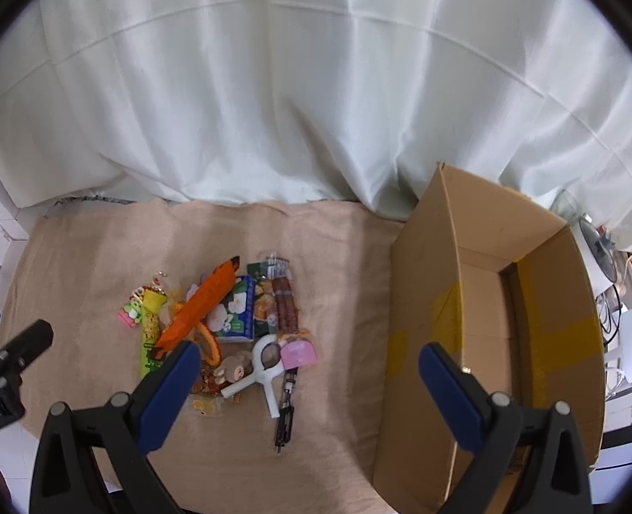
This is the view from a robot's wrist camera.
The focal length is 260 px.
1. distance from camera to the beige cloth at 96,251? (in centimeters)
29.4 centimeters, roughly.
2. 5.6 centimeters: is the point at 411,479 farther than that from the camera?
yes
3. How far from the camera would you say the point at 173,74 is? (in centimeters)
Close to 24.3 centimeters.
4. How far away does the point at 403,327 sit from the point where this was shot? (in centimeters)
Roughly 24.8 centimeters from the viewpoint.
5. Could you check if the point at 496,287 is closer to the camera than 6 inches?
no
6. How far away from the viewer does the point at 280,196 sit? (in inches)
The depth is 14.5 inches.
